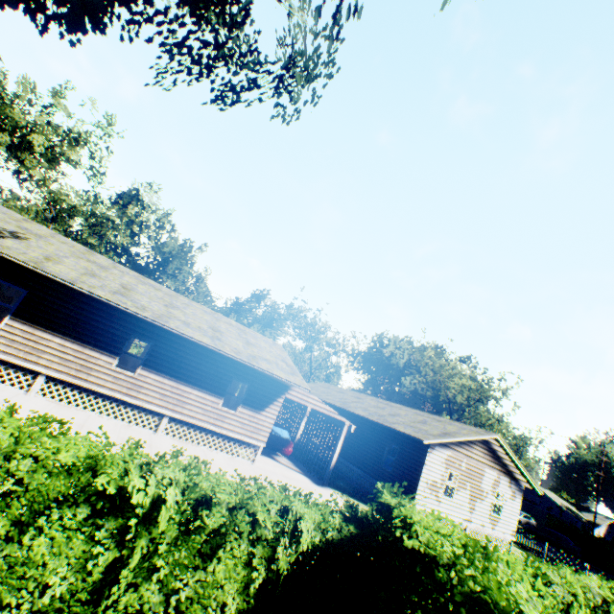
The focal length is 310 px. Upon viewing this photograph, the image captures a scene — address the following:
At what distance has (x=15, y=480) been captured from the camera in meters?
3.91

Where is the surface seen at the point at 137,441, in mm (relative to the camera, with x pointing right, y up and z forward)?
(-2954, -2351, 5355)

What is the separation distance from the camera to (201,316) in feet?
57.4

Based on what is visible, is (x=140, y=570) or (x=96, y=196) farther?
(x=96, y=196)

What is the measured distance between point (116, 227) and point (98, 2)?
49.4 meters

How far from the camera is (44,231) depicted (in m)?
15.7

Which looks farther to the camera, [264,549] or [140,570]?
[264,549]

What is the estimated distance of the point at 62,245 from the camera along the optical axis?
15336 mm

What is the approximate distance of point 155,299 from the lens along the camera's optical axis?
611 inches

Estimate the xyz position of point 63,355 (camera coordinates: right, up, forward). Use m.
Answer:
(-9.83, -1.96, 12.41)

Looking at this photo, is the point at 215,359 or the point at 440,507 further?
the point at 440,507

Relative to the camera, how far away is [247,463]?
50.5 ft

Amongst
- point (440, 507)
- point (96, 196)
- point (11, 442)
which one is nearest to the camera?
point (11, 442)

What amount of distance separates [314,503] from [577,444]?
10401cm

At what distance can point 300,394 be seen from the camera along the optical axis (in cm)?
1709

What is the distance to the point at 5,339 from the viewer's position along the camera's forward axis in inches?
458

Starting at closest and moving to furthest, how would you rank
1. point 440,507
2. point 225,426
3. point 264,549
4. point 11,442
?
1. point 11,442
2. point 264,549
3. point 225,426
4. point 440,507

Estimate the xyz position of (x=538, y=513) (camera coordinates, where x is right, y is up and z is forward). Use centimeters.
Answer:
(3408, -3041, 4516)

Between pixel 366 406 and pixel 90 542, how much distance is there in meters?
23.0

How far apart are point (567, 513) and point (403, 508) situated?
56478 millimetres

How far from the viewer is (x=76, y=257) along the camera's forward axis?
48.2ft

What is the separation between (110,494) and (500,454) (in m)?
23.9

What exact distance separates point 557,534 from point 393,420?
28122mm
